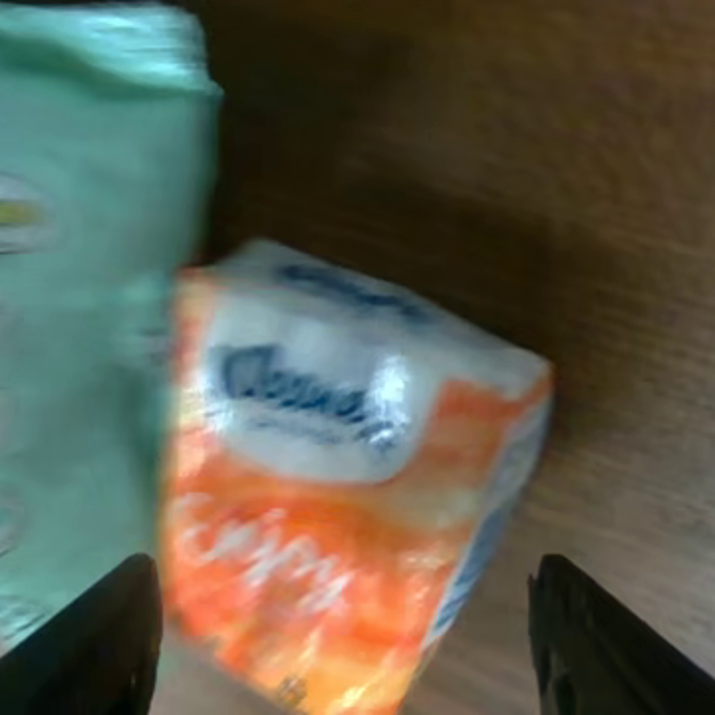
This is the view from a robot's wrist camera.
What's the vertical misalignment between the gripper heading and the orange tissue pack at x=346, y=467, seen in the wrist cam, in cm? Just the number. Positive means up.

2.0

